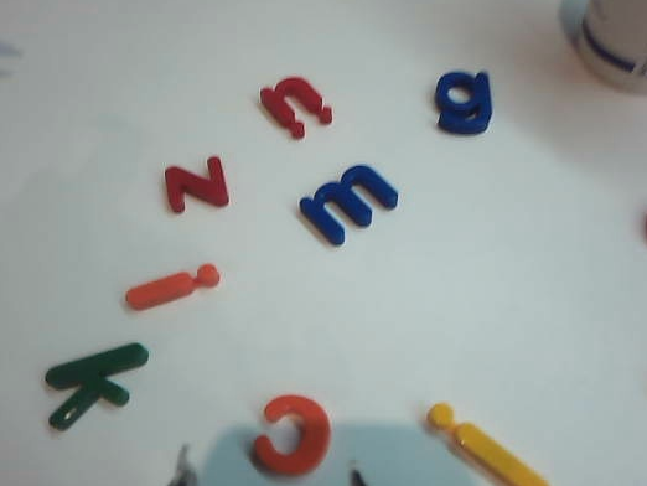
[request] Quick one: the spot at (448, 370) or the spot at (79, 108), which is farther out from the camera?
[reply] the spot at (79, 108)
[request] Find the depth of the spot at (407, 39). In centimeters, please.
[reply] 26.8 cm
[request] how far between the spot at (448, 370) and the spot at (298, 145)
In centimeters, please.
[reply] 11.0 cm
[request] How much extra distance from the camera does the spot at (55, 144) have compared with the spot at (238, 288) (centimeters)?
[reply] 3.8 cm
